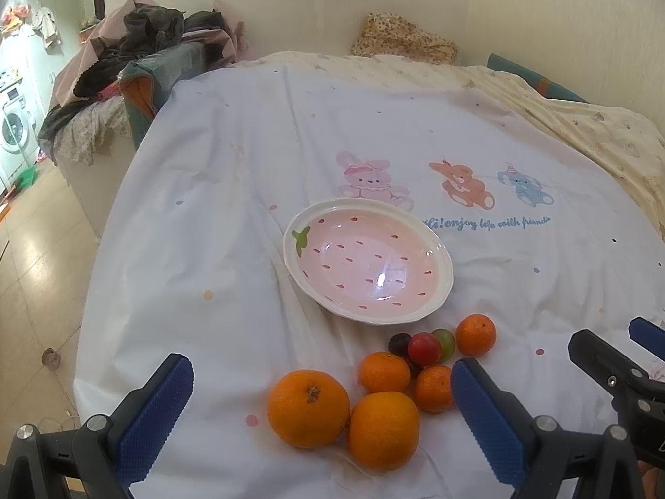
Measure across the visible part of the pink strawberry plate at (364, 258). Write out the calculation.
True size ≈ 19.8 cm
Opposite edges: (284, 236), (451, 285)
Size in pixels = sqrt((451 - 284)^2 + (285 - 236)^2) = 174 px
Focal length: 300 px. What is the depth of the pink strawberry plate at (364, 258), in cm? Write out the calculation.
Distance from the camera = focal length * true size / size in pixels = 300 * 19.8 / 174 = 34.1 cm
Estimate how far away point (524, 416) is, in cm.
6.4
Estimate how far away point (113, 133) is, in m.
0.577
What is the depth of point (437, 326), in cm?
30.4
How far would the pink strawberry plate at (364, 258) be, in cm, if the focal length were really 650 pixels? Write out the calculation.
Distance from the camera = focal length * true size / size in pixels = 650 * 19.8 / 174 = 74.0 cm
